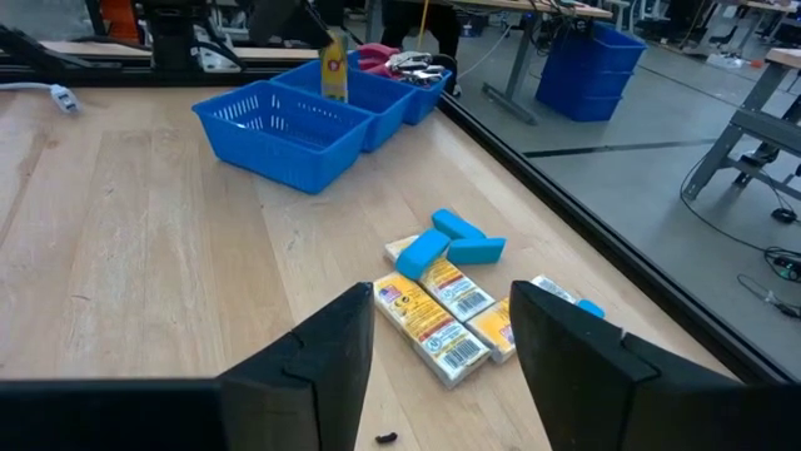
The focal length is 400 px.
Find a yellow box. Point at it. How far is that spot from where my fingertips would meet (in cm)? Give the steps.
Where the fingertips would meet: at (441, 295), depth ~ 10.9 cm
Yellow box: at (448, 348), depth ~ 26.8 cm
Forward = object depth - fingertip depth = 26.8 - 10.9 = 15.9 cm
Right of the fingertips ~ 2.0 cm
Down from the fingertips ~ 6.3 cm
Distance = sqrt(forward**2 + right**2 + down**2) = sqrt(15.9**2 + 2.0**2 + 6.3**2) = 17.2 cm
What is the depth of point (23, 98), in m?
0.473
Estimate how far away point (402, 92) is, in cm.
53.1
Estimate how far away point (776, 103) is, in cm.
240.8
